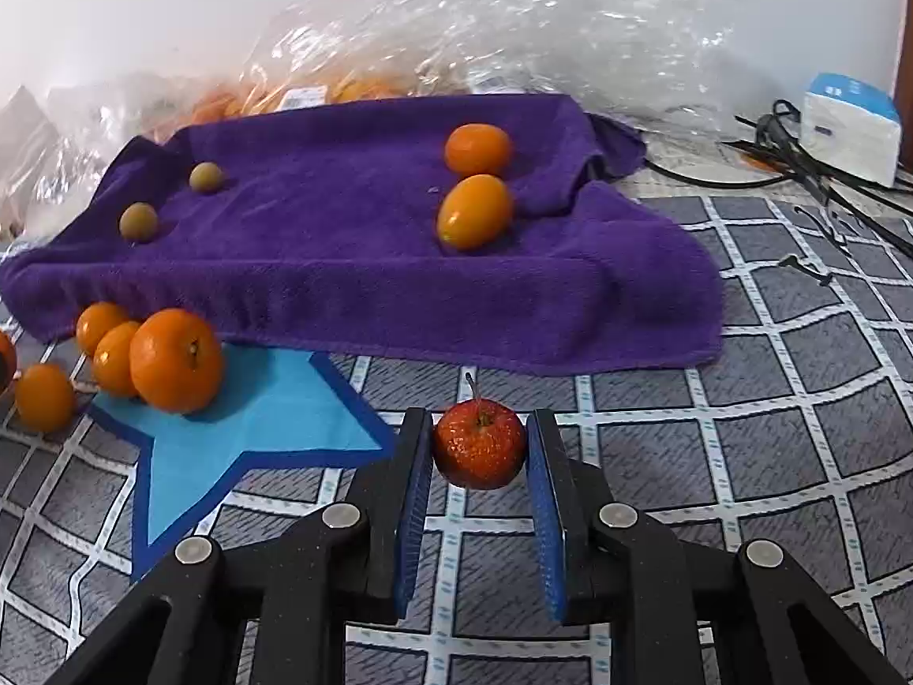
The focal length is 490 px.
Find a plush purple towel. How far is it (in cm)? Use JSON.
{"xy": [301, 209], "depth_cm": 27.8}
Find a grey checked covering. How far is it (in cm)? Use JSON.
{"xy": [853, 430], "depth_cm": 13.4}
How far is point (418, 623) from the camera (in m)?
0.11
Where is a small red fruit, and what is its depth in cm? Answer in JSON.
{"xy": [480, 440], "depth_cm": 10.9}
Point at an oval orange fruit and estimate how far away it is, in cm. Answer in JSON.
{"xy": [177, 359], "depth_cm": 15.6}
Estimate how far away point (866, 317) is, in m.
0.18
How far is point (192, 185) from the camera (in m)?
0.30
